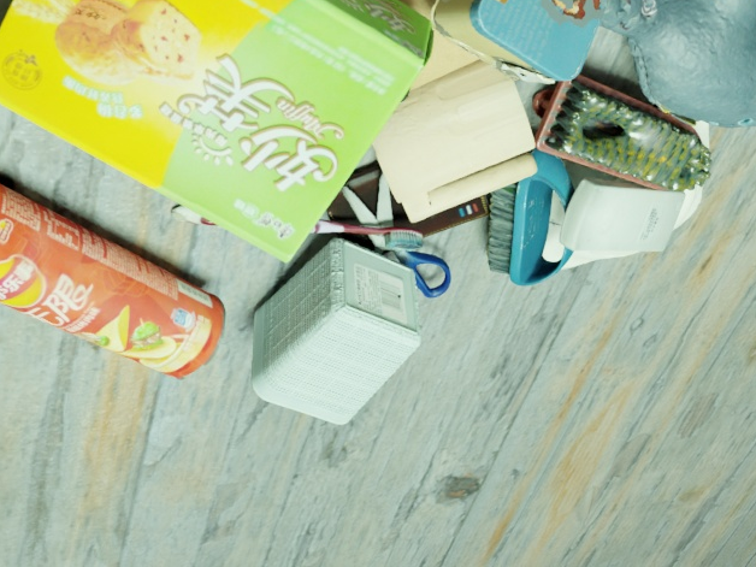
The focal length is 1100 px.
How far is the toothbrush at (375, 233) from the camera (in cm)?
81.5
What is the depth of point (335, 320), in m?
0.804
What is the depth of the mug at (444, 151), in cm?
78.1
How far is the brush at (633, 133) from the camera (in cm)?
85.0
